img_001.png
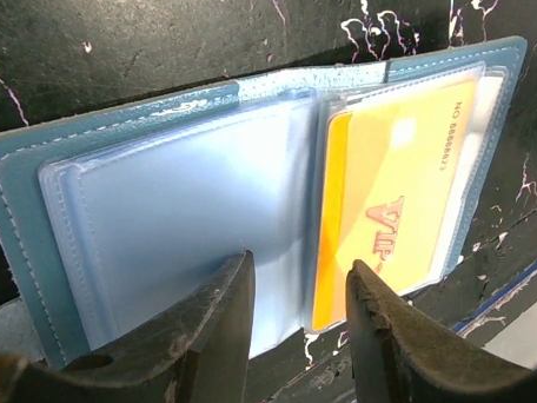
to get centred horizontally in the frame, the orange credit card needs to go left.
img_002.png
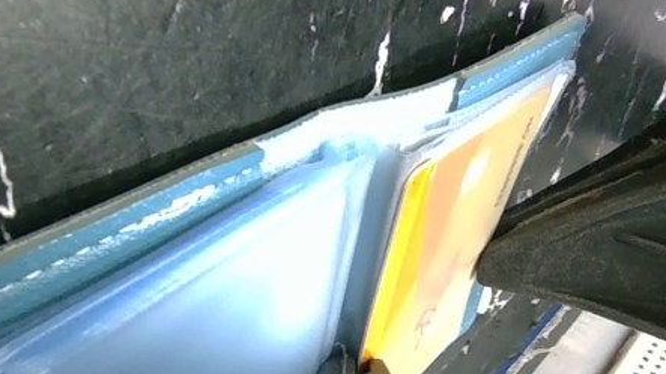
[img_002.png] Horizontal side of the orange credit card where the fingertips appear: left
